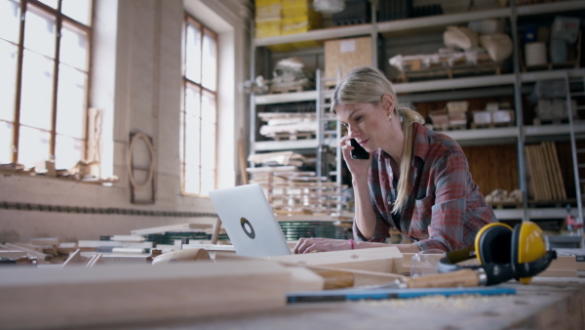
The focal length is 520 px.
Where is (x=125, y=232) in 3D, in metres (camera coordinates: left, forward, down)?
(2.31, 7.24, 0.94)

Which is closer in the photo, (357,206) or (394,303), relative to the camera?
(394,303)

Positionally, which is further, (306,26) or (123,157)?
(306,26)

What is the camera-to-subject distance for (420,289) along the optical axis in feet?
3.52

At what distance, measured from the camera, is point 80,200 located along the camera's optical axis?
6527 mm

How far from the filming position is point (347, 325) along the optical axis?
69 centimetres

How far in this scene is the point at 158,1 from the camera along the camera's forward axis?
824cm

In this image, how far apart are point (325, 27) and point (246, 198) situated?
31.6 ft

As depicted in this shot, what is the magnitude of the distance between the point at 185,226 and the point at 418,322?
5058 millimetres

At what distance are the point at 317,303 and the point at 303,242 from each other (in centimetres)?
120

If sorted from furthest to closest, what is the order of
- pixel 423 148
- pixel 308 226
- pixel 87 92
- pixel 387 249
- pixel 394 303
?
1. pixel 87 92
2. pixel 308 226
3. pixel 423 148
4. pixel 387 249
5. pixel 394 303

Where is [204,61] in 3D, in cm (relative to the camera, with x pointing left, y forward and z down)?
(172, 1021, -200)

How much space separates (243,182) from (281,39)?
3030mm

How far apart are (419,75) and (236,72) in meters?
3.62

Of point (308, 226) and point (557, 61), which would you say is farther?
point (557, 61)

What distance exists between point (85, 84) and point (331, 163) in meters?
4.70

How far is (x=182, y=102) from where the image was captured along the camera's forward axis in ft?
30.5

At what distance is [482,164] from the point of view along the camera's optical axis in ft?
33.3

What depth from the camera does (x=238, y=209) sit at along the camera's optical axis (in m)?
2.42

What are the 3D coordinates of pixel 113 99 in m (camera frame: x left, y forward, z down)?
(2.44, 7.14, -0.90)

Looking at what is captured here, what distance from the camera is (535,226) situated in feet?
4.05

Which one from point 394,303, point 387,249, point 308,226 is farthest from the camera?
point 308,226

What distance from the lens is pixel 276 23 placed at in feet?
35.4
